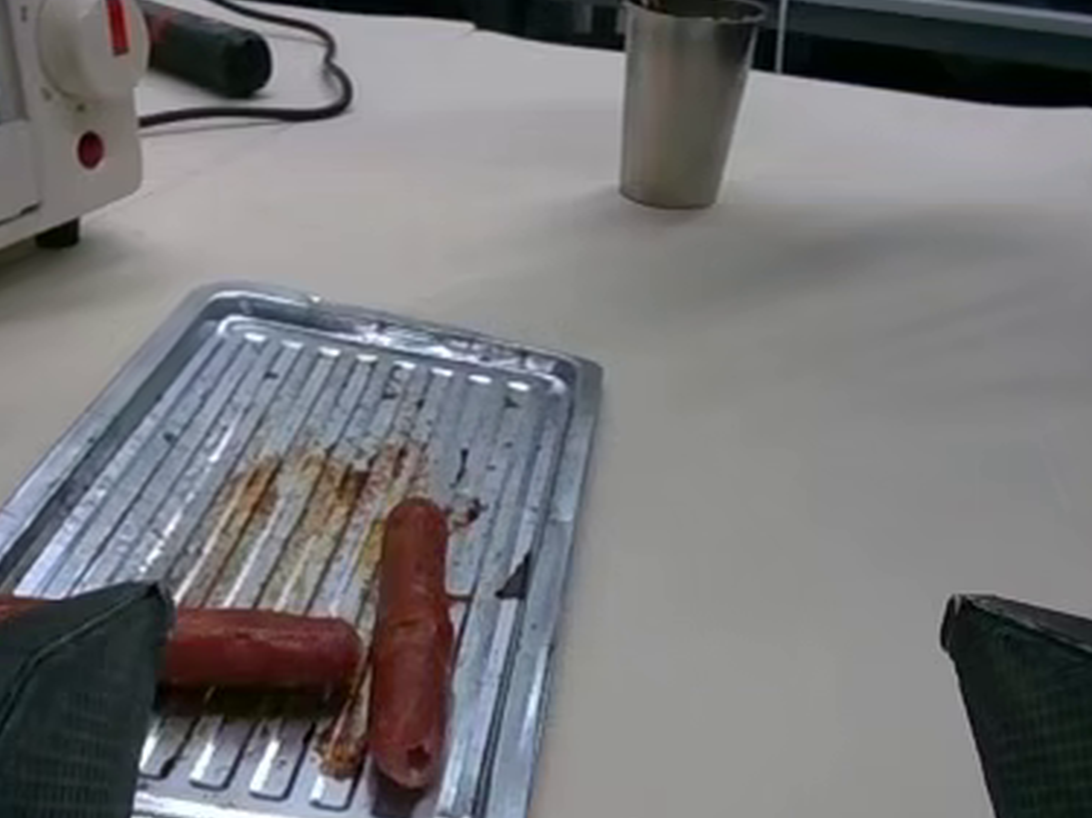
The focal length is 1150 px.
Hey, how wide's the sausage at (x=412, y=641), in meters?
About 0.017 meters across.

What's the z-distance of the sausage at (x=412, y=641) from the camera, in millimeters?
Somewhere near 254 millimeters.

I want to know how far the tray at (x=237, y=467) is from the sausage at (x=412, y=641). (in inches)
I get 3.8 inches.

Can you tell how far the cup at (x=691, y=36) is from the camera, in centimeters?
It's 49.3 centimeters away.

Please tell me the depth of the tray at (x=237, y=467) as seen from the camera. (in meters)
About 0.322 meters.

